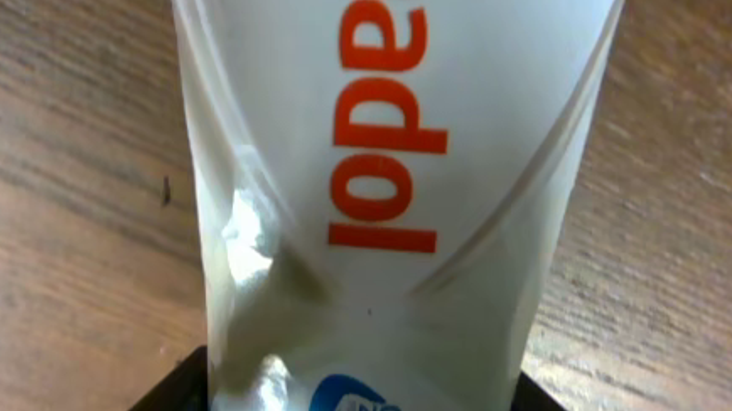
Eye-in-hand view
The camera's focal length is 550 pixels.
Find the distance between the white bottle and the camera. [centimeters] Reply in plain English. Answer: Close to 6.2 centimetres.
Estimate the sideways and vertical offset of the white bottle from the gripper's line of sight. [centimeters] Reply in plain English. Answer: About 0.7 centimetres right and 6.3 centimetres up.
